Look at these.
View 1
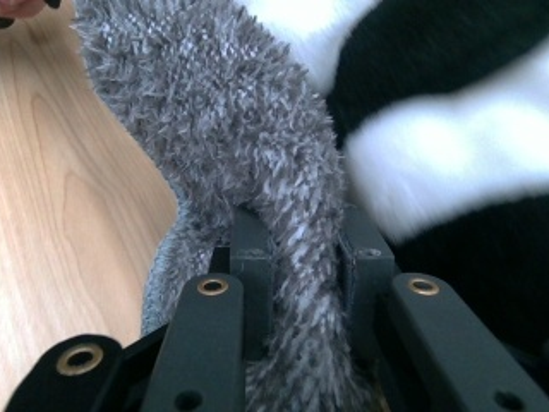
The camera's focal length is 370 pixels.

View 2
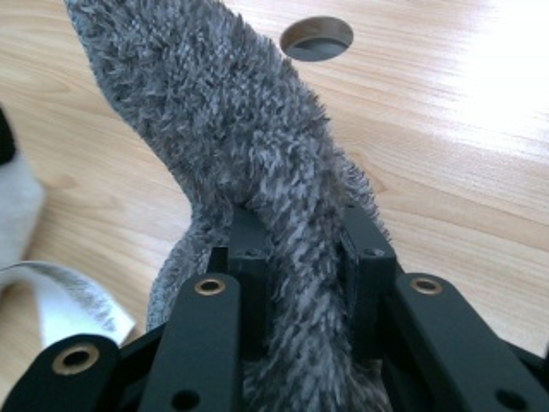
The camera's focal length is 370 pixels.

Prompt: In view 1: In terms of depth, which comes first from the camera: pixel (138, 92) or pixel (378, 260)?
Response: Pixel (378, 260)

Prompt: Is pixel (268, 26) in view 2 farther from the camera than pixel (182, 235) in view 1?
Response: Yes

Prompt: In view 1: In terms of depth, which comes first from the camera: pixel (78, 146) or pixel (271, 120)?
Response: Pixel (271, 120)

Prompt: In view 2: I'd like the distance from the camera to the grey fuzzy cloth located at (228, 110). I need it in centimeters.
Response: Approx. 9.9 cm

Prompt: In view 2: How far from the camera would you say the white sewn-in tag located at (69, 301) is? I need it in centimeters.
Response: Approx. 17.5 cm

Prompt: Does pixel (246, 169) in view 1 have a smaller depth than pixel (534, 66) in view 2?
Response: Yes

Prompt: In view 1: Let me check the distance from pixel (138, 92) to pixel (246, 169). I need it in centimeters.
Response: Approx. 3.7 cm

